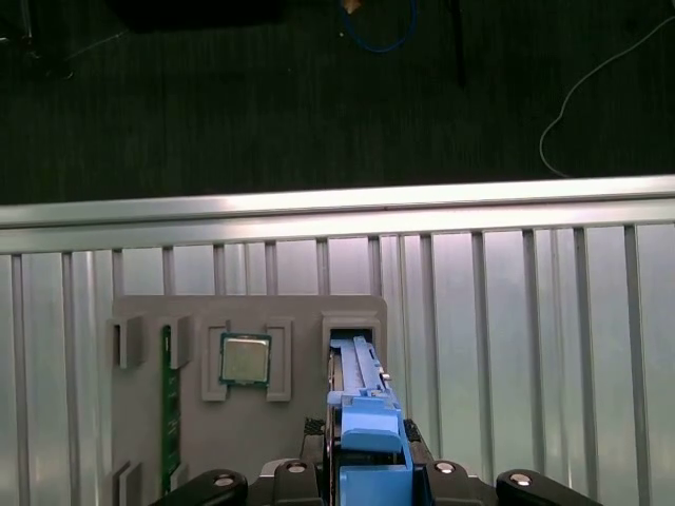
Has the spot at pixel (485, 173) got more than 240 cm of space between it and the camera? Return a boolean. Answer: false
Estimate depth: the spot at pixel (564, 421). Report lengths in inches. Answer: Somewhere near 12.6 in.
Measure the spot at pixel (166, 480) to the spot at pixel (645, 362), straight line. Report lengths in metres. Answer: Around 0.369 m.
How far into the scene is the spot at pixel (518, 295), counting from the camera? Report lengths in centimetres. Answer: Looks like 32.1 cm.
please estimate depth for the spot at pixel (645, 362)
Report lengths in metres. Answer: 0.321 m or so.
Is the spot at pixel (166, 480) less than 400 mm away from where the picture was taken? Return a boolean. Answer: true
